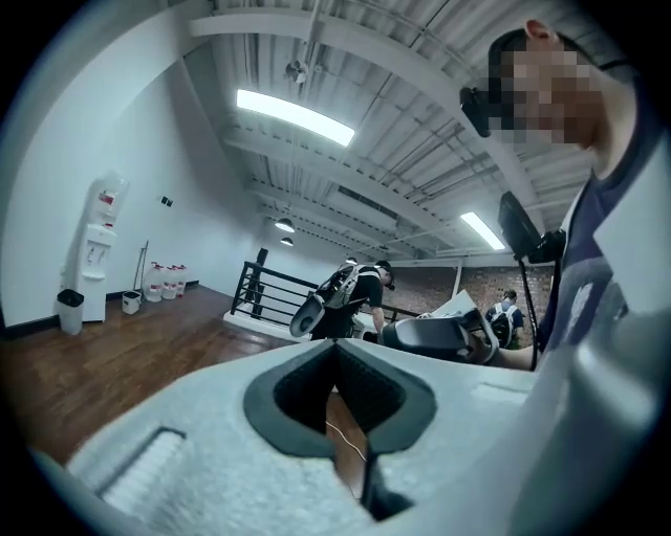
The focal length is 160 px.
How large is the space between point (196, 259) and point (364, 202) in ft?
11.366

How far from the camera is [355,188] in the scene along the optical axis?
2.453 meters

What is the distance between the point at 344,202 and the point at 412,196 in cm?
127.2

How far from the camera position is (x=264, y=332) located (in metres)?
2.182

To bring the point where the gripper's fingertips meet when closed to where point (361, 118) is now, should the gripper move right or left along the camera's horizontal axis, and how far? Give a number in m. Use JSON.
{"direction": "right", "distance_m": 0.299}

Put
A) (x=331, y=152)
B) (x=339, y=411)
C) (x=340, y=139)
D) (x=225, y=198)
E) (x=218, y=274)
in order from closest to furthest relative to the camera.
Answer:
1. (x=339, y=411)
2. (x=340, y=139)
3. (x=331, y=152)
4. (x=225, y=198)
5. (x=218, y=274)

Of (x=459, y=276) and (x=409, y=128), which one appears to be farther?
(x=459, y=276)

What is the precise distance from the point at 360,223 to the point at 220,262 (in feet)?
12.839

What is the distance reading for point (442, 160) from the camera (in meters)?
1.575

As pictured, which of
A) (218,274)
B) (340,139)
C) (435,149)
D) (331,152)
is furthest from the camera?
(218,274)

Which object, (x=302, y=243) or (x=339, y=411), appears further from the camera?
(x=302, y=243)

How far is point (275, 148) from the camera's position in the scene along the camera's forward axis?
2.086 metres

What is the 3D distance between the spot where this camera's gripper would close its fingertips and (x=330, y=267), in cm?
525.3

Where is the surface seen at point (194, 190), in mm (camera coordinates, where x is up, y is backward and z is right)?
(1173, -1897, -2218)

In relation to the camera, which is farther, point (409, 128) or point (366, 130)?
point (366, 130)

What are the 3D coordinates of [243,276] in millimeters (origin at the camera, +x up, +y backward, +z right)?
(-197, -2189, -1359)

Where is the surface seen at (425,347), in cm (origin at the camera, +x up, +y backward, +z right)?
(-6.4, -10.4, 6.9)

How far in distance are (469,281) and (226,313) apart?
4.738 metres

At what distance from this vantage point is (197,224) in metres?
2.305

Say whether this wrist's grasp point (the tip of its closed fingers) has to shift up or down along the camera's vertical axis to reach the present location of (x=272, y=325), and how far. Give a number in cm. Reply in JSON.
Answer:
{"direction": "down", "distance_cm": 90.9}

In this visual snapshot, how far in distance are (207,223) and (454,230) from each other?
199.05 inches

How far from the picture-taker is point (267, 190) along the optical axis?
374.2 centimetres

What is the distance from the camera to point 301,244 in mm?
5107

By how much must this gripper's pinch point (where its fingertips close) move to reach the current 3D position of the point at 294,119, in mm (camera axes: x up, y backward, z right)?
(1351, -1005, -372)

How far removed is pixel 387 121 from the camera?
138.0cm

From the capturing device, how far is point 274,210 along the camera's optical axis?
4816 millimetres

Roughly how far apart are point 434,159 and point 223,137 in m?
3.166
